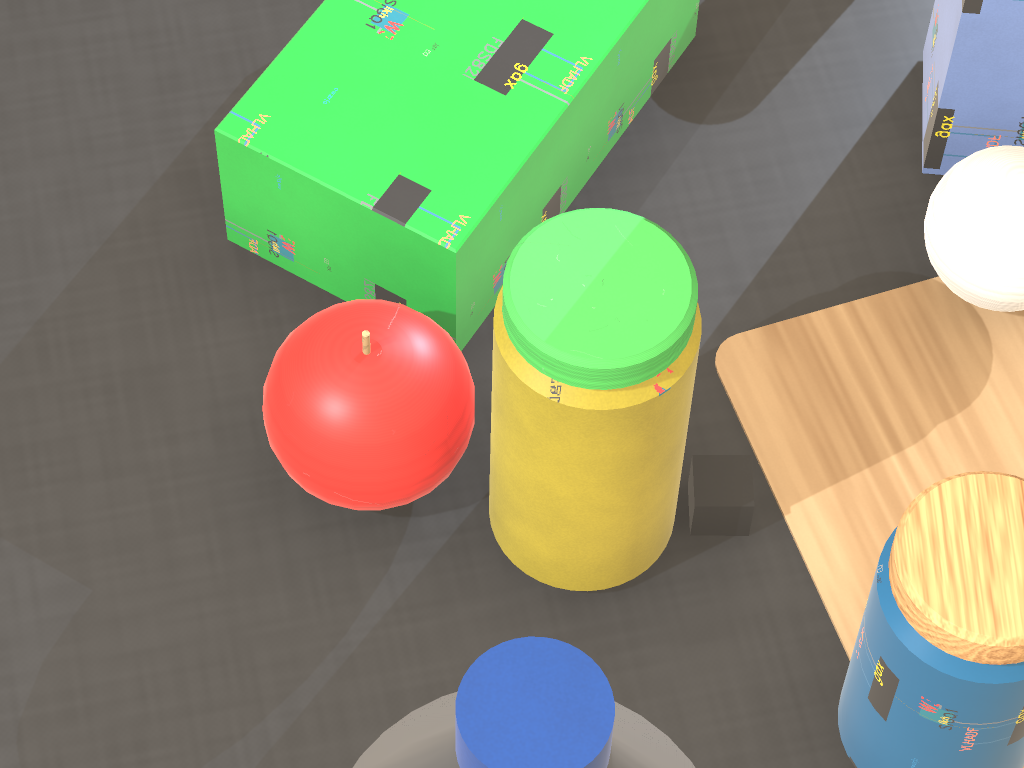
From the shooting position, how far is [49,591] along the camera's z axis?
2.812 feet

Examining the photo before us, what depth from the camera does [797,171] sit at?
0.954m

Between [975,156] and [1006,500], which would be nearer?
[1006,500]

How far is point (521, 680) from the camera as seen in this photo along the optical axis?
1.637ft

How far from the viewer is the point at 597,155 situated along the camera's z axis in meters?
0.945

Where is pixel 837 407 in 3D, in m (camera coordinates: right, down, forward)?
(0.111, 0.008, 0.899)

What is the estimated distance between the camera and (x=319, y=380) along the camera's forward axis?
2.726 feet

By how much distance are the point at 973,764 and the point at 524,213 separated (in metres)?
0.245

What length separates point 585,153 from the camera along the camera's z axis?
0.931 meters

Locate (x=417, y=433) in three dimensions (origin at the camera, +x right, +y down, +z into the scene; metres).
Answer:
(-0.030, 0.016, 0.831)

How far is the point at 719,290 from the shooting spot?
0.926m

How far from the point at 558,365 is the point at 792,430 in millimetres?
166

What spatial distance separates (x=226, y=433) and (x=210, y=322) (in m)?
0.046

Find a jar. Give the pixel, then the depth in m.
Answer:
(591, 397), 0.760 m

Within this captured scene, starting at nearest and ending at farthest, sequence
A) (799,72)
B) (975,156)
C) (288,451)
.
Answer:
(288,451), (975,156), (799,72)

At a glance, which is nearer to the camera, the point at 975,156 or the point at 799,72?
the point at 975,156

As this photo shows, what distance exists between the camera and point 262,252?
0.926 meters

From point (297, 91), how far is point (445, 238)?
7.8 cm
